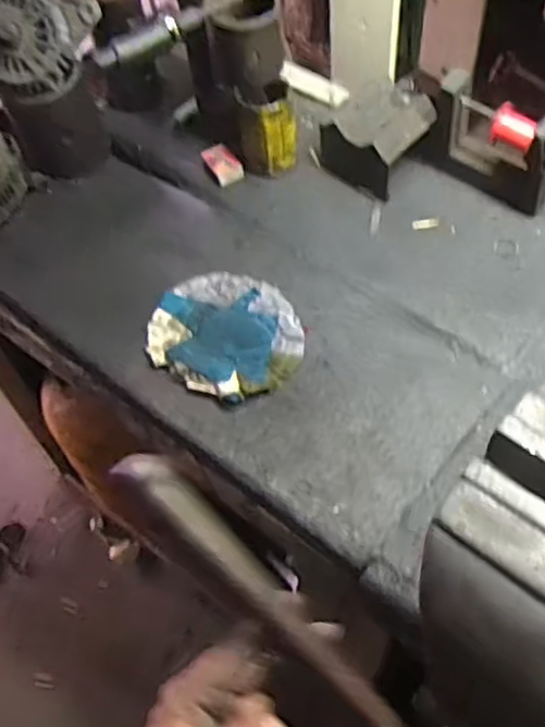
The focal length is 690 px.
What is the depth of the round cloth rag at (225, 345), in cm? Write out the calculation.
Edge pixels: (145, 337), (306, 338)
True size ≈ 19.5 cm
Size in pixels = √((306 − 145)² + (338 − 337)²) = 161 px
Depth = focal length × true size / size in pixels = 690 × 19.5 / 161 = 83.6 cm
